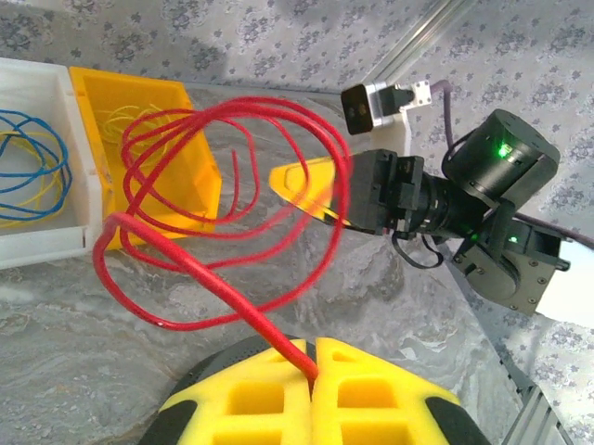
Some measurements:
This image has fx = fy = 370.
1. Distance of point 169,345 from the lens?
Roughly 368 millimeters from the viewpoint.
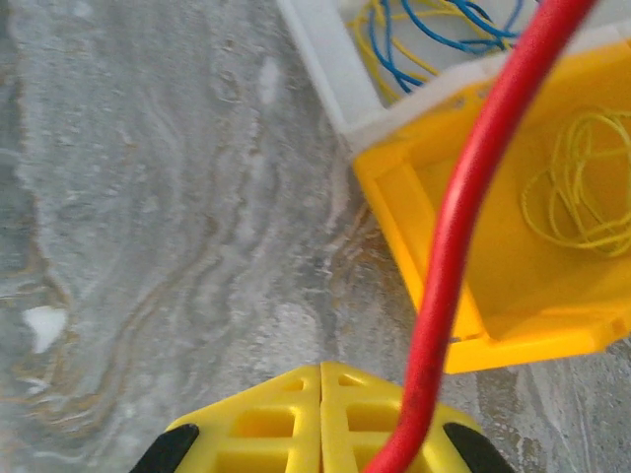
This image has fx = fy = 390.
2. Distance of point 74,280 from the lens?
Roughly 190 millimeters from the viewpoint.
